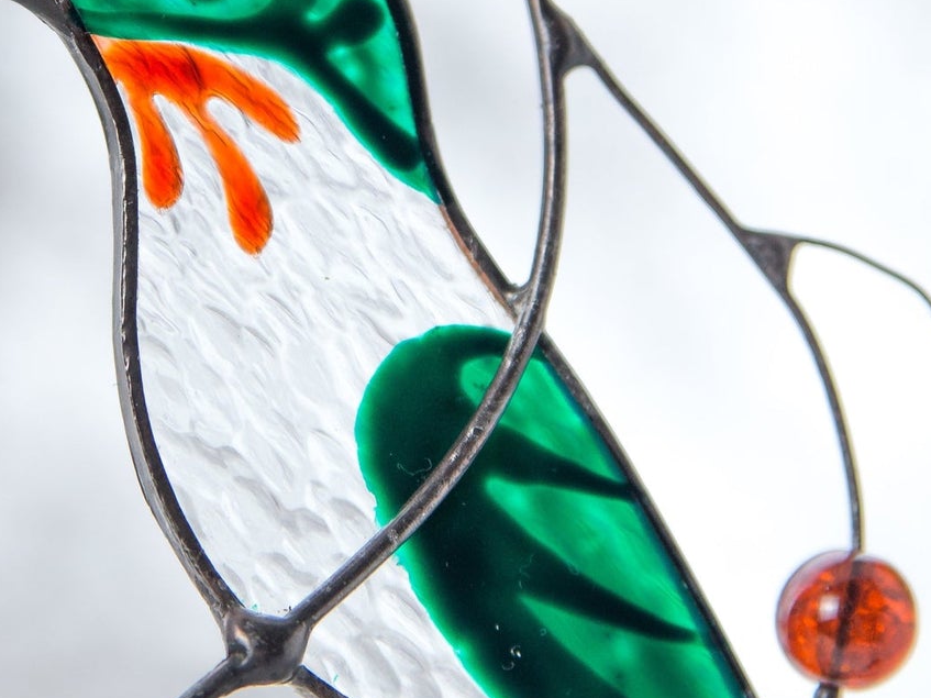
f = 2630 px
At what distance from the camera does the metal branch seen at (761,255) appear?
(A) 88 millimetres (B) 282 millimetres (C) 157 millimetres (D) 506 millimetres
C
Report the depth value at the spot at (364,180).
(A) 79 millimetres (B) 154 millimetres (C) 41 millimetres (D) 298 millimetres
B
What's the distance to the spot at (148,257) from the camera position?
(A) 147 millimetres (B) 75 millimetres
A
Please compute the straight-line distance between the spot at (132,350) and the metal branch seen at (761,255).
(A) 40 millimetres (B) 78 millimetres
A
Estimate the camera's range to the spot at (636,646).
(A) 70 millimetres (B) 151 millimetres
B
